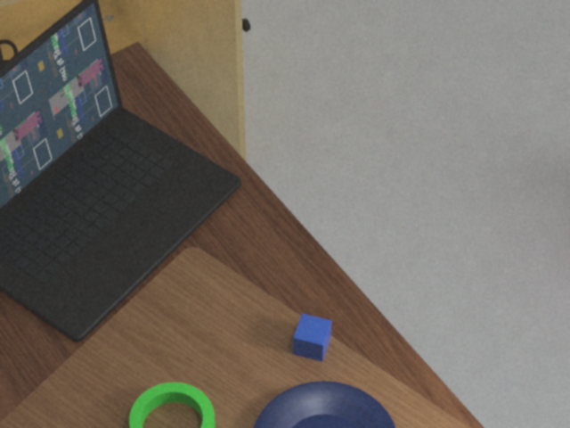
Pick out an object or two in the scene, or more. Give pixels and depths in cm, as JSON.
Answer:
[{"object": "laptop", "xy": [88, 180], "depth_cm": 208.8}]

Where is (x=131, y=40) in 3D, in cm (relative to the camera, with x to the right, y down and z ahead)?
(-35.4, -39.9, 347.3)

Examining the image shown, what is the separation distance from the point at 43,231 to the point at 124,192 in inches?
4.92

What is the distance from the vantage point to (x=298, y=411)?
1.86 m

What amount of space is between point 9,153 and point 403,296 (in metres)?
1.22

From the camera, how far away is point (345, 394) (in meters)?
1.87

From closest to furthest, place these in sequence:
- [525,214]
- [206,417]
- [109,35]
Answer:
1. [206,417]
2. [525,214]
3. [109,35]

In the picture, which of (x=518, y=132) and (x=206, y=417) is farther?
(x=518, y=132)

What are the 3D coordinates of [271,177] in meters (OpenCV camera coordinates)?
(-0.030, -0.077, 3.238)

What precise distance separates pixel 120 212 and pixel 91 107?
16.8 cm

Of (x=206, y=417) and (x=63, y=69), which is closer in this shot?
(x=206, y=417)

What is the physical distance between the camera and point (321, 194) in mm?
3209

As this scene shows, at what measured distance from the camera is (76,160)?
211.0 centimetres

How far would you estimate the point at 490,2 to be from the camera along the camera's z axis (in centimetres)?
357.7

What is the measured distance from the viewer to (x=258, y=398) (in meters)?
1.89

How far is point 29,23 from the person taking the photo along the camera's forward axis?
11.396ft

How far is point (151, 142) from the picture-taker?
213.3cm

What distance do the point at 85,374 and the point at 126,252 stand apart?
188mm
